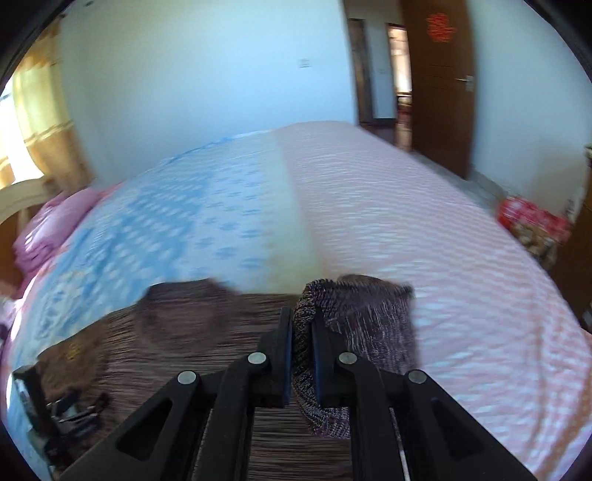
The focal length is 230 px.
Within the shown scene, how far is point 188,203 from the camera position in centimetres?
53.4

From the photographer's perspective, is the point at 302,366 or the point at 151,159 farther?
the point at 151,159

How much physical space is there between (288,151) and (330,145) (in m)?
0.141

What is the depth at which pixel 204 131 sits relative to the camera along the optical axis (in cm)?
172.4

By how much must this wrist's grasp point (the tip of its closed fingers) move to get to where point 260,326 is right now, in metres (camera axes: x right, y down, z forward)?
(-0.045, 0.046, 0.120)

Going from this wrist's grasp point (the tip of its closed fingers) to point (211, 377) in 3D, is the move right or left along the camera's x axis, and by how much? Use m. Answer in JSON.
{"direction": "left", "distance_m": 0.032}

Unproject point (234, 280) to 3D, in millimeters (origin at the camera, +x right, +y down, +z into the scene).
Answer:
(-92, 37, 317)

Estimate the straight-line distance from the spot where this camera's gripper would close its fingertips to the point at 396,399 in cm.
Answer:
7.7

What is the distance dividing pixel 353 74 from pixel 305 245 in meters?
2.108

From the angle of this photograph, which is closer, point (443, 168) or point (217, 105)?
point (217, 105)

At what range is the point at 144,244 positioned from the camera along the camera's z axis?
43.9cm

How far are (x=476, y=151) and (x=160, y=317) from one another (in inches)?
93.75

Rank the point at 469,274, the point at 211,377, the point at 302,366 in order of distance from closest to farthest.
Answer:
the point at 211,377
the point at 302,366
the point at 469,274

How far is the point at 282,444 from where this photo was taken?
153 millimetres

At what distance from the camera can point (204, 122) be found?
1670 millimetres

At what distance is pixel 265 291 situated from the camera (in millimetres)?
297

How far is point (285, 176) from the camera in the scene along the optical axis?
54.6 cm

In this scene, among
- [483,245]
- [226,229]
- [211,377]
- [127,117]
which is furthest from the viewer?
[127,117]

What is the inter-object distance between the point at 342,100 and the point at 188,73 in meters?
1.435

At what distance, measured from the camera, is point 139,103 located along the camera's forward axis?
135.9 centimetres

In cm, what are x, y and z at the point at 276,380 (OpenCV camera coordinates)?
(-0.7, 4.3, 6.9)

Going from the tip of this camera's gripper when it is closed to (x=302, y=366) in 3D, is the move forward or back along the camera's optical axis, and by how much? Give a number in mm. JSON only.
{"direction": "back", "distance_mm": 25}

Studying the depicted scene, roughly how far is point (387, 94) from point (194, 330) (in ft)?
14.015

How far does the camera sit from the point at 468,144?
1408mm

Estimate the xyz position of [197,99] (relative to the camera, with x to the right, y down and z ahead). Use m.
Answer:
(-0.892, -1.366, 1.513)

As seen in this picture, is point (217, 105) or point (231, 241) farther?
point (217, 105)

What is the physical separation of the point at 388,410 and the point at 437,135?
2.557m
